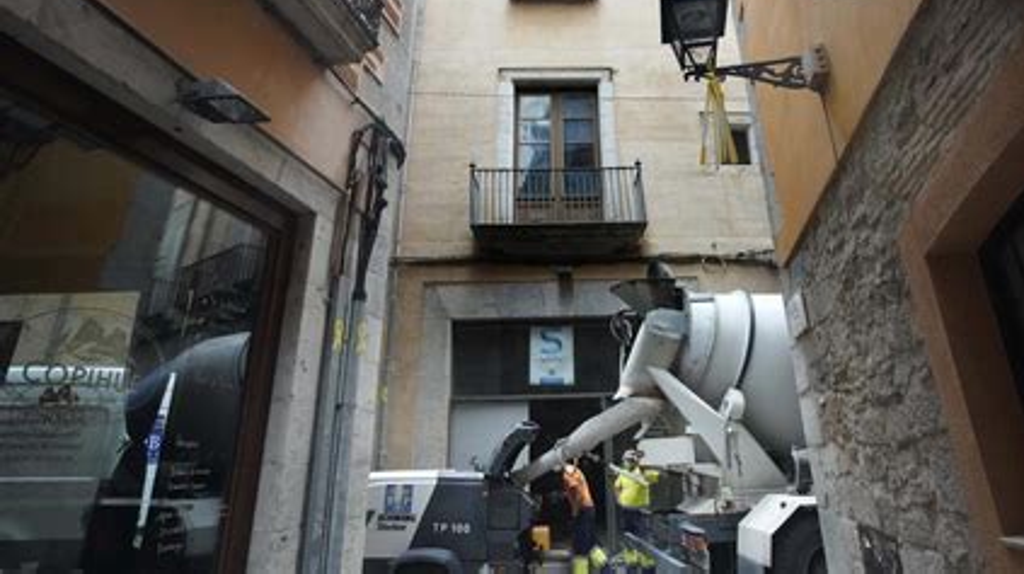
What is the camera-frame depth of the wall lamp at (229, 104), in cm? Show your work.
Edges: (181, 82), (263, 123)
Actual size parallel to the image plane ≈ 30.9 cm
Apparent size = √((263 − 181)² + (123 − 82)²) = 92 px
Focal length ≈ 670 px
Depth = focal length × actual size / apparent size = 670 × 30.9 / 92 = 225.0 cm
